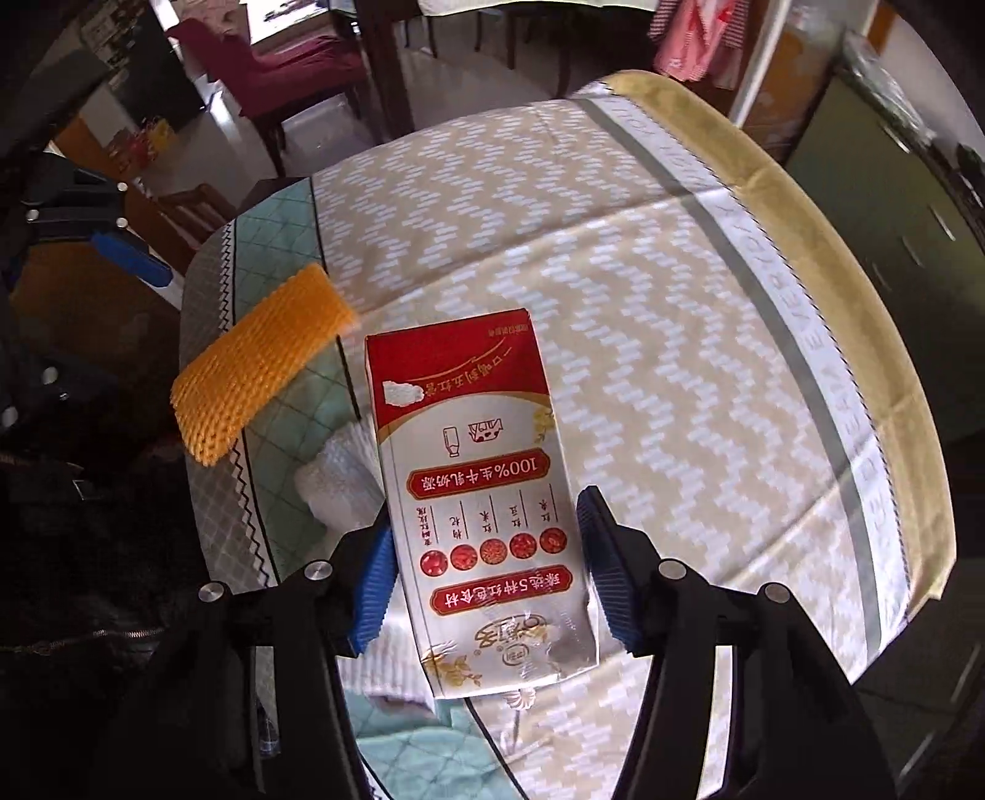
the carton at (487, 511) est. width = 1.8 in.
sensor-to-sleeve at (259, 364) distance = 7.4 in.
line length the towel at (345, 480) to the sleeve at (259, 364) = 3.3 in.
